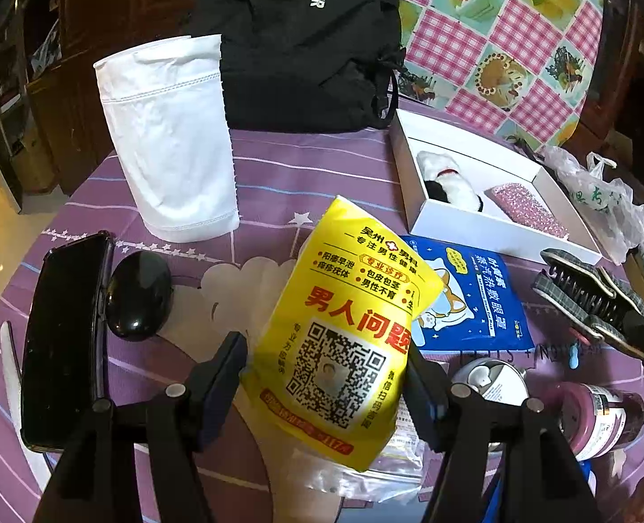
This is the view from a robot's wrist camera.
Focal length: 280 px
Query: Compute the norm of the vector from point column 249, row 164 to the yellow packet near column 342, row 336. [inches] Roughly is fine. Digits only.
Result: 8
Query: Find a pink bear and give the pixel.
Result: Not in view.
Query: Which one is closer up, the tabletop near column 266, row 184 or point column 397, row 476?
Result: point column 397, row 476
